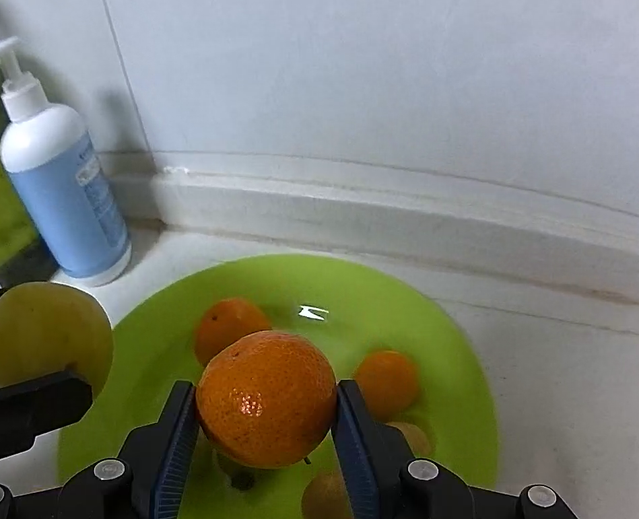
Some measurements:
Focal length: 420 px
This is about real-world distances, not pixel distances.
Next, the distance between point (222, 60) and point (530, 450).
28.2 cm

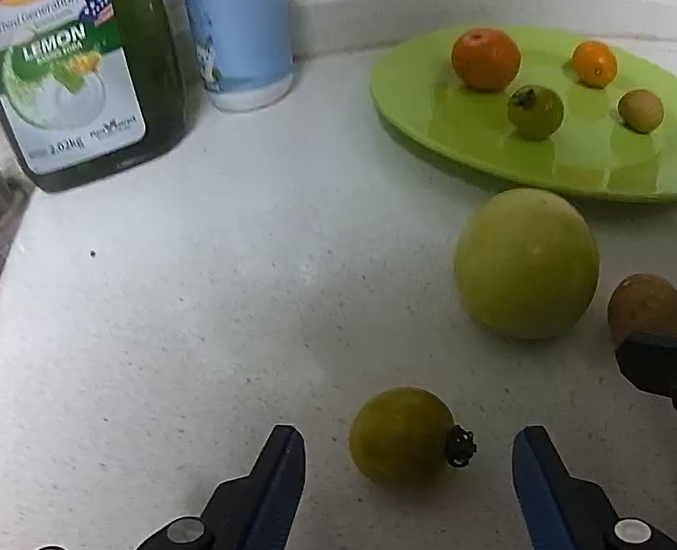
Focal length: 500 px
Next, the distance between point (649, 482) and point (548, 132).
17.9 cm

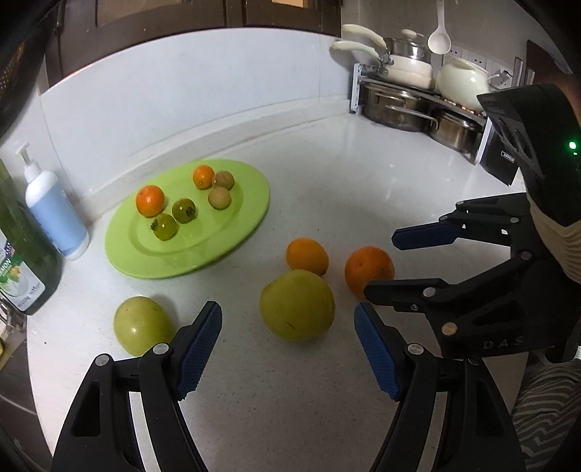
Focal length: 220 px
Next, the distance between point (208, 189) and point (133, 218).
11.4 cm

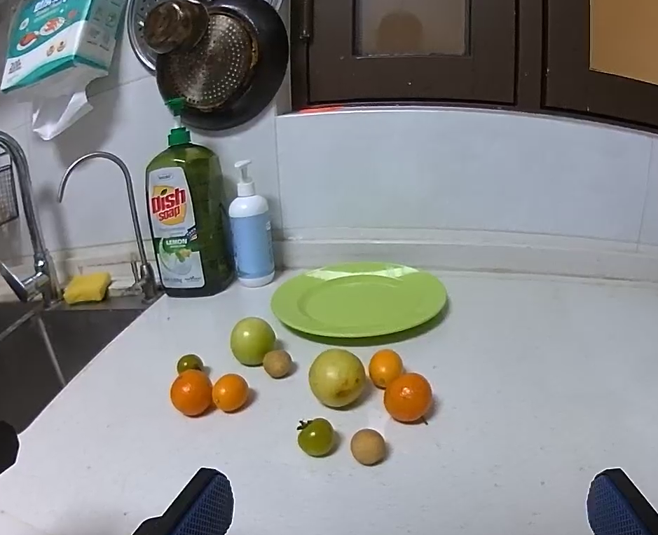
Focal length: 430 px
Next, the distance between point (345, 45) and point (410, 400).
57.8 cm

